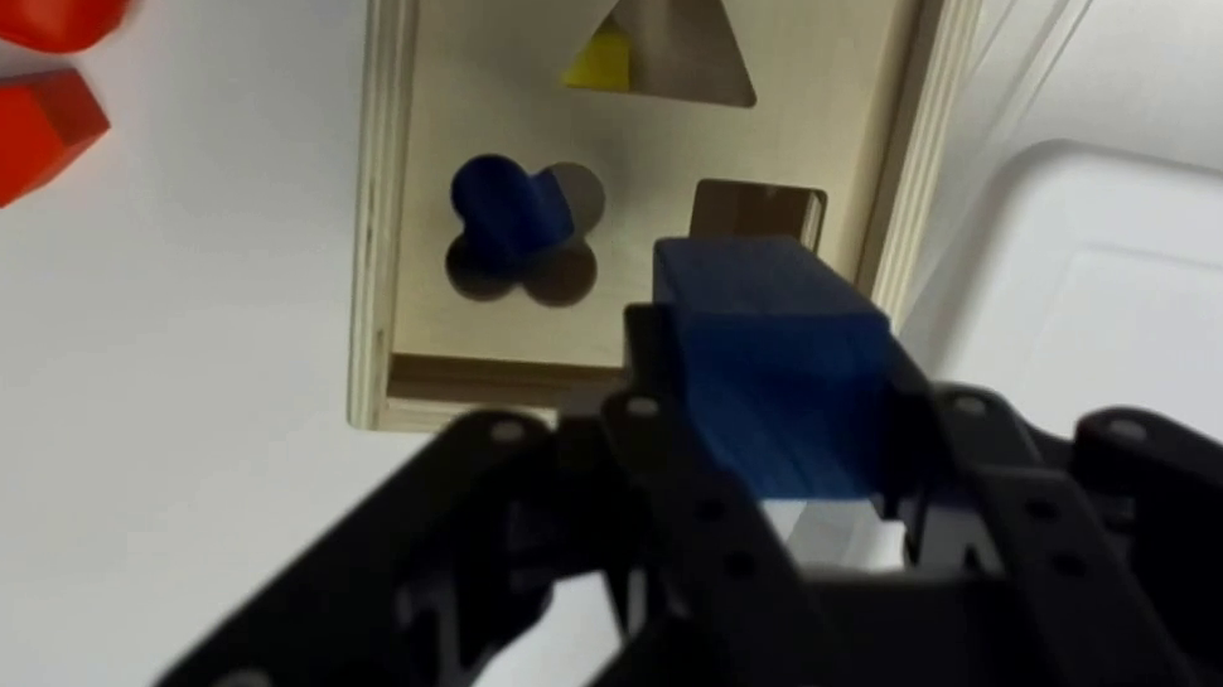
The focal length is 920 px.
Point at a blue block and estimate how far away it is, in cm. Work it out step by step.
Location: (781, 330)
Edge pixels: (681, 368), (886, 368)
Span in pixels = 886 − 681 = 205 px
Physical span ≈ 3.1 cm
Distance = focal length × physical span / span in pixels = 920 × 3.1 / 205 = 13.9 cm
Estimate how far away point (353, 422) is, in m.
0.24
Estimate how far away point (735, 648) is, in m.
0.08
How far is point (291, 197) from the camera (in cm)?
35.9
